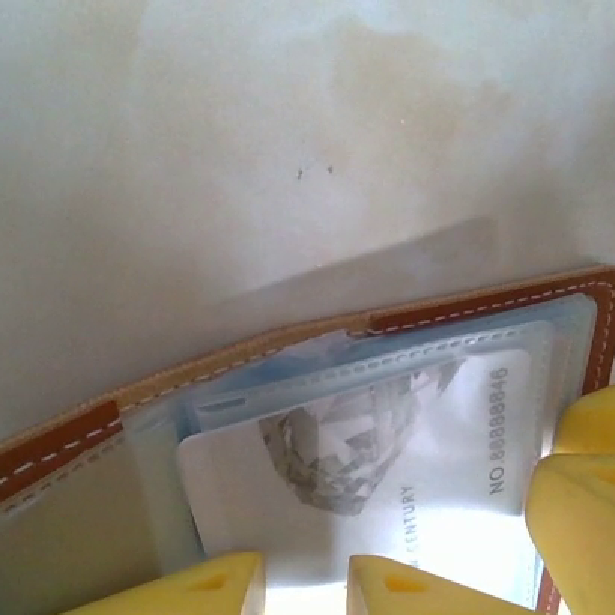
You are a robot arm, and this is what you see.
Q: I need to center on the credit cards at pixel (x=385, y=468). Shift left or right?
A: right
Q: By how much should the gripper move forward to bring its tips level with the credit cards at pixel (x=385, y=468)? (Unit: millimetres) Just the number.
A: 10
